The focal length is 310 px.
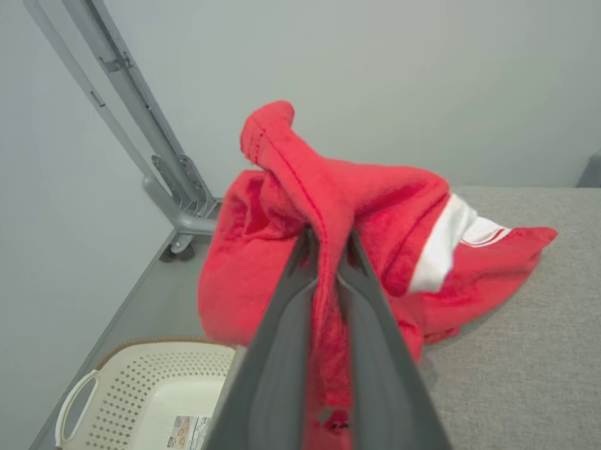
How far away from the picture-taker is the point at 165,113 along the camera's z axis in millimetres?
766

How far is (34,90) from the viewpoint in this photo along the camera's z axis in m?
0.531

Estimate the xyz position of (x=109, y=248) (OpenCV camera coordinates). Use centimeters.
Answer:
(-41.9, 5.2, 69.0)

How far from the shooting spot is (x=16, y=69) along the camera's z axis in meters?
0.503

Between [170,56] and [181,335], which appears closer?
[170,56]

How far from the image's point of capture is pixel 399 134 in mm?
639

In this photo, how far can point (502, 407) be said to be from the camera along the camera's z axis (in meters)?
0.218

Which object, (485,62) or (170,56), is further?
(170,56)

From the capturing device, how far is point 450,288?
243 millimetres

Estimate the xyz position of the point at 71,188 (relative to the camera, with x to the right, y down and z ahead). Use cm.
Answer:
(-44.4, -7.2, 60.7)

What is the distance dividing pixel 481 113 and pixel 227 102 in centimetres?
53.6

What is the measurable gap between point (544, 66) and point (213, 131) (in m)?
0.695

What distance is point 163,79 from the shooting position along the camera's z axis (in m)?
0.694

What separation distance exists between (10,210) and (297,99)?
548 mm

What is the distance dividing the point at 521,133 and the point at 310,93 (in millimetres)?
428

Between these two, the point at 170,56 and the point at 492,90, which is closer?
the point at 492,90

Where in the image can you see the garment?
(356, 206)

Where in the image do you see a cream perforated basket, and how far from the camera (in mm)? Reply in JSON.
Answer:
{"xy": [148, 395], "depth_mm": 629}

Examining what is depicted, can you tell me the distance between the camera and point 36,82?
0.532 m
